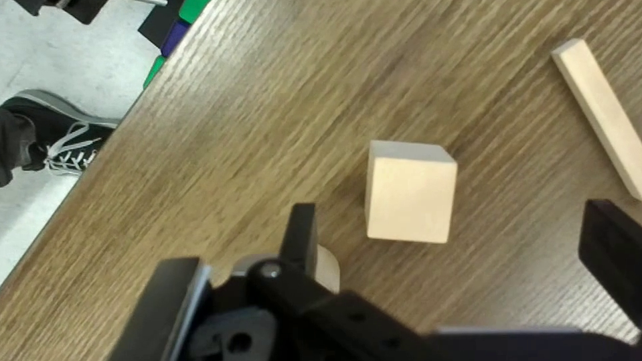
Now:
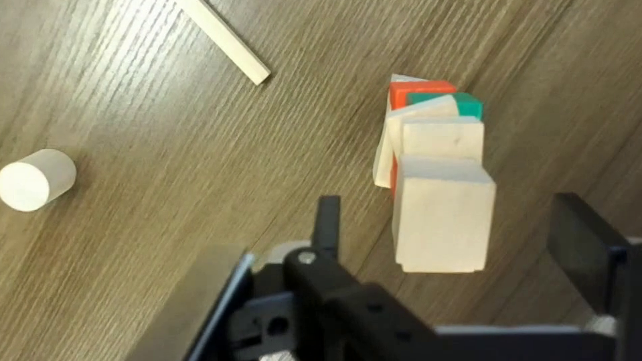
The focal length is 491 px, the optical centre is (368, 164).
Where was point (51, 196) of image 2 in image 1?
hidden
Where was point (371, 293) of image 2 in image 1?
on the gripper
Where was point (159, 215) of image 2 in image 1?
hidden
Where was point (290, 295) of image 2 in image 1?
on the gripper
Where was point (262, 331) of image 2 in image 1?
on the gripper
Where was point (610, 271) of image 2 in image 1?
on the gripper
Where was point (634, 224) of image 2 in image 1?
out of view
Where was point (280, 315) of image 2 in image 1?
on the gripper
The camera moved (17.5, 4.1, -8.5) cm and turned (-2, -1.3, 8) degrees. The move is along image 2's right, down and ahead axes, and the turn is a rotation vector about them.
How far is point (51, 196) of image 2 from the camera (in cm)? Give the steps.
In image 1: hidden, so can't triangulate
Estimated depth ≈ 28.4 cm
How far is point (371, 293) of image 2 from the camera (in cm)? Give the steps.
In image 1: it moves with the camera, so can't triangulate
Estimated depth ≈ 9.7 cm
